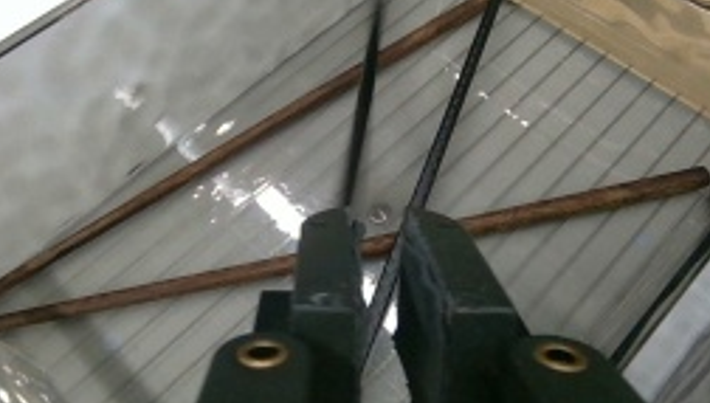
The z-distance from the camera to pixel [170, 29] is 0.190 m.
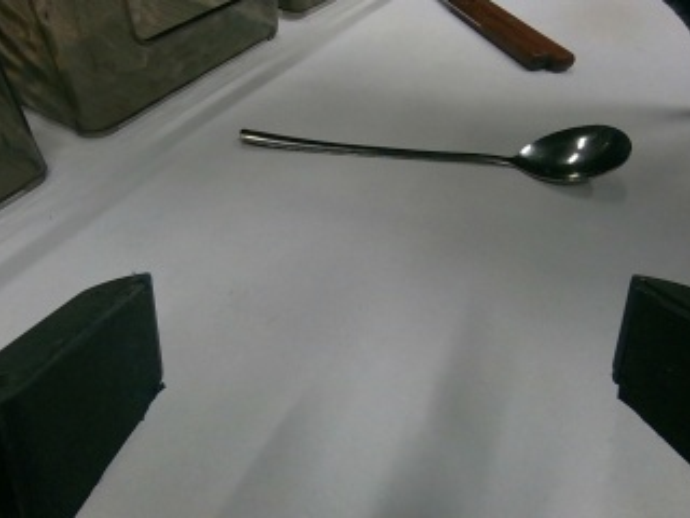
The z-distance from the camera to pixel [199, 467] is 0.126 m.
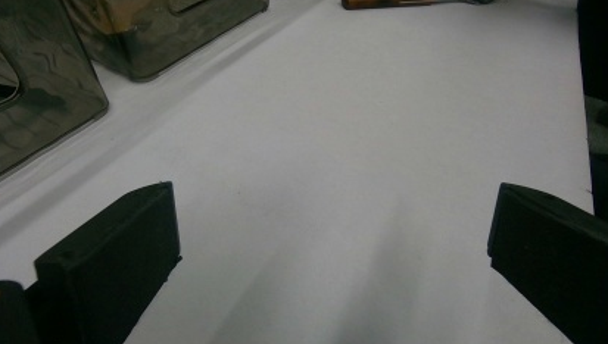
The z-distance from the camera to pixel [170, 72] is 0.215 m.
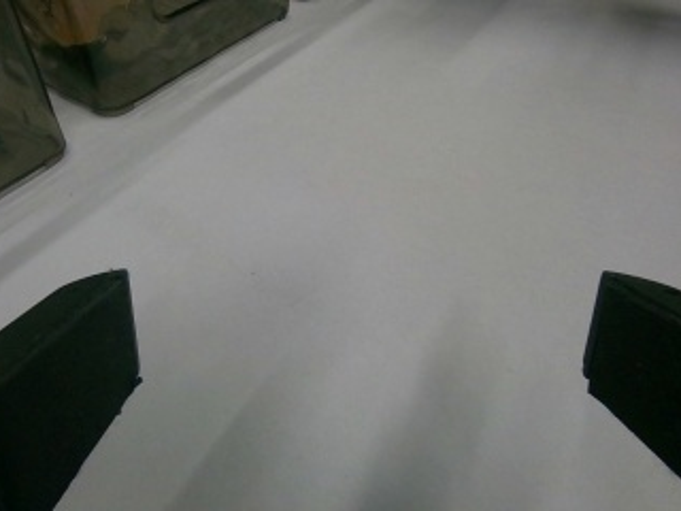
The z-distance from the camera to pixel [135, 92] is 0.205 m.
